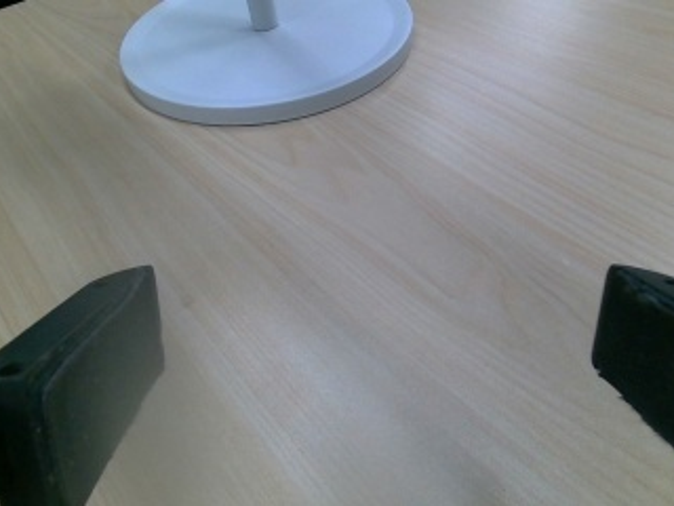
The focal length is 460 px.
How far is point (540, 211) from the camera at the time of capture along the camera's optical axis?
21.2 cm

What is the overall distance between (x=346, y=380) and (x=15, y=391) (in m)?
0.12

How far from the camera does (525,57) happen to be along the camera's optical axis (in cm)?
29.5

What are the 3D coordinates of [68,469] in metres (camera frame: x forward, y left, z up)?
(0.062, 0.037, -0.029)

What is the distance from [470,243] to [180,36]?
0.27m

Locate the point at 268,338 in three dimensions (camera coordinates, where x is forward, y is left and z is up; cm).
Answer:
(18.1, 2.7, -3.4)

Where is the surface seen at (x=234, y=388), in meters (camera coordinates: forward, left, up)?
(0.169, 0.038, -0.050)

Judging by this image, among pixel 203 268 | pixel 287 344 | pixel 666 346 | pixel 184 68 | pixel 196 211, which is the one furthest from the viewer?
pixel 184 68

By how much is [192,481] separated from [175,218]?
4.96 inches

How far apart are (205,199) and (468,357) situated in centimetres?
14.9

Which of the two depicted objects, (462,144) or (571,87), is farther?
(571,87)

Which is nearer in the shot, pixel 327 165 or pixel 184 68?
pixel 327 165

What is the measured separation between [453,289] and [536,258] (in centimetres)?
4.0

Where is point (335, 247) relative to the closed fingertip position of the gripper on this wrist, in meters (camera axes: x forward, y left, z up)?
(0.095, 0.009, 0.009)

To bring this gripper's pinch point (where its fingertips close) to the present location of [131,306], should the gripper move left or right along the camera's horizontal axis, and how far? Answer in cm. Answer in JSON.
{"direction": "left", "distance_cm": 4.4}

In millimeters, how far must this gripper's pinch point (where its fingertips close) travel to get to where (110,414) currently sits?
63

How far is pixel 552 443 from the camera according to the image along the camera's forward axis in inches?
5.87

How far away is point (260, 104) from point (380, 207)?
101 millimetres

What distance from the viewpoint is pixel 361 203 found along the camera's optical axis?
0.22 m

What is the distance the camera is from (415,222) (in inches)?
8.41

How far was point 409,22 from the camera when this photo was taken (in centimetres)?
31.7

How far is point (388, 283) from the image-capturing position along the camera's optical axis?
0.635 feet

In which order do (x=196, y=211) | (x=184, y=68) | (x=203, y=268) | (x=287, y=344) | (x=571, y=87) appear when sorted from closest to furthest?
(x=287, y=344) < (x=203, y=268) < (x=196, y=211) < (x=571, y=87) < (x=184, y=68)

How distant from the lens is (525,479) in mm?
143

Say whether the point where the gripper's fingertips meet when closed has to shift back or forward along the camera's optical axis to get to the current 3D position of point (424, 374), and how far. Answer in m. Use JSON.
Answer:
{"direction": "forward", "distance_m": 0.055}

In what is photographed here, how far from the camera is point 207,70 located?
297 millimetres

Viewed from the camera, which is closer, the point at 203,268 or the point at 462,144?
the point at 203,268
